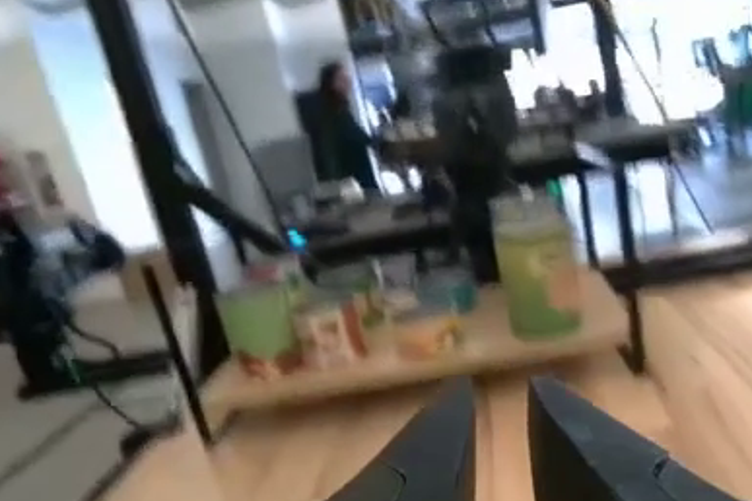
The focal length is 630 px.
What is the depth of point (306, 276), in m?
0.743
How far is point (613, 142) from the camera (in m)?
1.132
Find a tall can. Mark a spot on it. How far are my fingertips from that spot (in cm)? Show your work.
Where the fingertips would meet: at (510, 402), depth ≈ 10.9 cm
Tall can: at (537, 261), depth ≈ 53.3 cm
Forward = object depth - fingertip depth = 53.3 - 10.9 = 42.4 cm
Right of the fingertips ≈ 6.4 cm
Down from the fingertips ≈ -4.7 cm
Total distance = √(forward² + right² + down²) = √(42.4² + 6.4² + (-4.7)²) = 43.1 cm
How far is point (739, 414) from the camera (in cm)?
46.1
